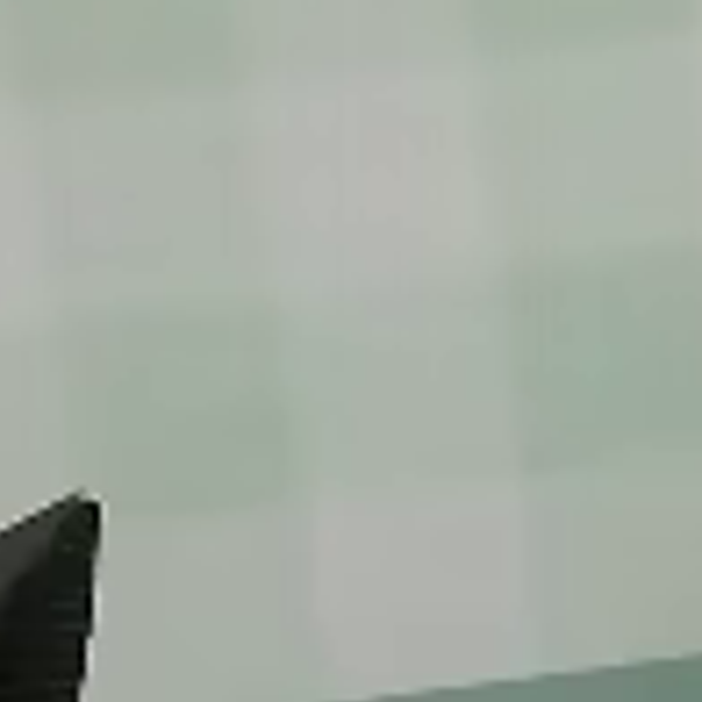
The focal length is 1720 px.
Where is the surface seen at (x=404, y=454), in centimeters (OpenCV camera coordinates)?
(1.0, 1.9, 31.1)

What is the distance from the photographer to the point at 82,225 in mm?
302

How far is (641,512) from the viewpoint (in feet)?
1.030

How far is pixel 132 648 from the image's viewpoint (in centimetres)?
31.7

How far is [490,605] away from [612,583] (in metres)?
0.023

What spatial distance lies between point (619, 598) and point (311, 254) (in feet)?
0.281

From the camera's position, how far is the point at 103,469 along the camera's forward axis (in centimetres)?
31.1

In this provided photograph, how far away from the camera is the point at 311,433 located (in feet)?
1.017

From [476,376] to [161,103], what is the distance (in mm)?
73

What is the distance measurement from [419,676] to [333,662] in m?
0.016

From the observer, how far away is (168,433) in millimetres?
310

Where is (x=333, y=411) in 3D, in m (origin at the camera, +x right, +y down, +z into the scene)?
(-0.003, 0.011, 0.309)

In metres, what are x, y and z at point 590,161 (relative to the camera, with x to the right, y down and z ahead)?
(0.042, -0.034, 0.301)

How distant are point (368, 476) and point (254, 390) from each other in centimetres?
2.6

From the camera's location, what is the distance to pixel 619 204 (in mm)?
303

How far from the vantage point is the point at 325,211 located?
0.302 metres

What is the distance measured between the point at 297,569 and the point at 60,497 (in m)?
0.044

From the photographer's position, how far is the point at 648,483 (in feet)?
1.027
